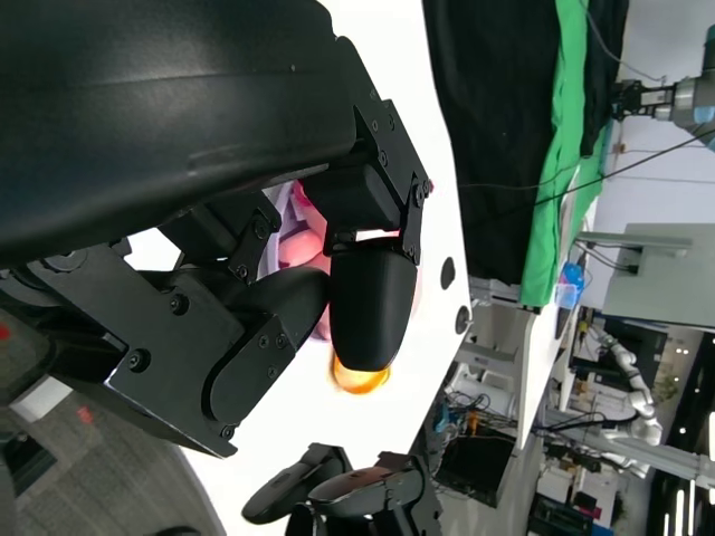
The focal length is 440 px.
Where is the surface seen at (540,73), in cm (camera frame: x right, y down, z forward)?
(33.2, -36.7, 82.6)

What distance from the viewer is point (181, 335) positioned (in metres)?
0.085

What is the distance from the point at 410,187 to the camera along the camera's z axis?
0.135 metres

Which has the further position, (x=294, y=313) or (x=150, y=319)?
(x=294, y=313)

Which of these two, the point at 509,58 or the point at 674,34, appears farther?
the point at 674,34

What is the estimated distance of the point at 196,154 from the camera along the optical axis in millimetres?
65

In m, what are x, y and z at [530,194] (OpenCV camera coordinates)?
(0.365, -0.161, 0.969)

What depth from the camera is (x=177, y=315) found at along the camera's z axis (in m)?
0.084

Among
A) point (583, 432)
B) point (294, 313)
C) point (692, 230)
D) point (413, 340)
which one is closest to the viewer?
point (294, 313)

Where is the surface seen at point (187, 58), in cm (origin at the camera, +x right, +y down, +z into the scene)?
(-2.6, -3.0, 6.4)

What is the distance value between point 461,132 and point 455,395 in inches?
88.52

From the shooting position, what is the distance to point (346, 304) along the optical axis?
0.124 metres

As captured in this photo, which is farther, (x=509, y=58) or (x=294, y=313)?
(x=509, y=58)

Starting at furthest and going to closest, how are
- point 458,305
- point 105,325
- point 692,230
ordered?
point 692,230 → point 458,305 → point 105,325

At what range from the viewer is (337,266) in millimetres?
129

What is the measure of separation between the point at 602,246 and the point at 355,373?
1.411 meters

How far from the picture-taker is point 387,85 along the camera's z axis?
506 mm

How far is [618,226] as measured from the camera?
2.053 meters

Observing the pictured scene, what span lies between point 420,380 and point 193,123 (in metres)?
0.725

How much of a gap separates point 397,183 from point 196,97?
7.1cm

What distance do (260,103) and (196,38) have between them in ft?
0.043

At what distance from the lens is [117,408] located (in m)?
0.082

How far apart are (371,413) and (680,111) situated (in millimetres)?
1130
